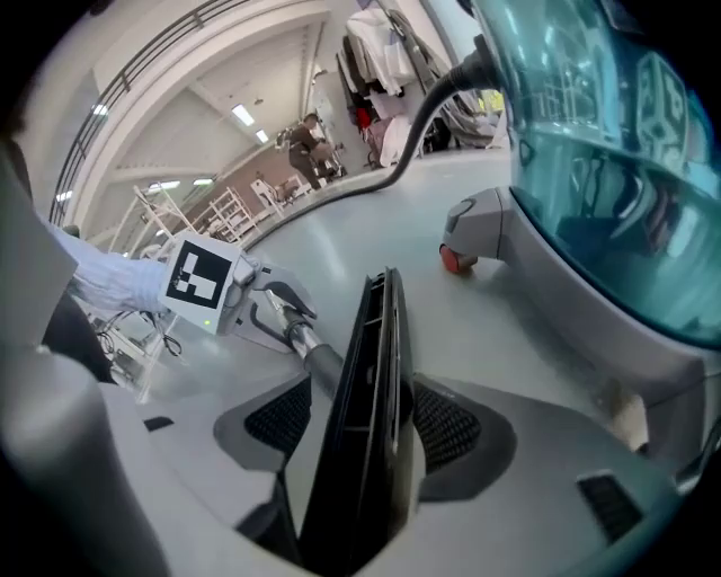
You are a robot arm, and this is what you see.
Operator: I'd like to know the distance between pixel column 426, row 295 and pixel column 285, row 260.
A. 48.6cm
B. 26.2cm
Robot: A. 48.6cm
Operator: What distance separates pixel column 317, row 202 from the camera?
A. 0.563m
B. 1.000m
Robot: B. 1.000m
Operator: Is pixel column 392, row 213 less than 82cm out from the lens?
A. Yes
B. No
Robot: A. Yes
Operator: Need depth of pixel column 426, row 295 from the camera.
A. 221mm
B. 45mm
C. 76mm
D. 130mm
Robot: A. 221mm
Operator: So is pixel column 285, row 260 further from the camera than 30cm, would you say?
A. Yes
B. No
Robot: A. Yes
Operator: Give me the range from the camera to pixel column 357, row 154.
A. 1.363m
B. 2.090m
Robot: B. 2.090m
